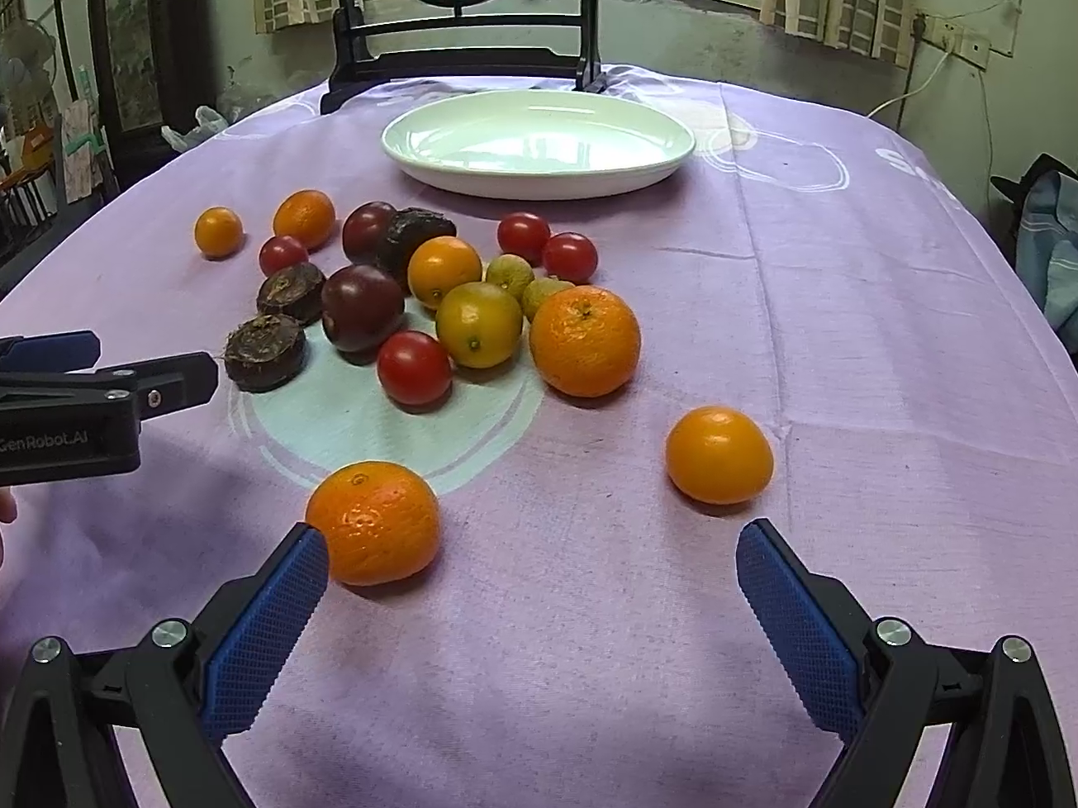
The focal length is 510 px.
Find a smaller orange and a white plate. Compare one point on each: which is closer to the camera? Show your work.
Smaller orange: at (718, 455), depth ~ 15.8 cm
White plate: at (520, 142), depth ~ 42.2 cm
Depths: 15.8 < 42.2
Answer: smaller orange
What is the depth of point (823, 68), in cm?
86.1
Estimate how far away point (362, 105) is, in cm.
55.5
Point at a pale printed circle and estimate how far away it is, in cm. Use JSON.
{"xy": [332, 418], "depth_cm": 20.3}
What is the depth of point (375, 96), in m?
0.60
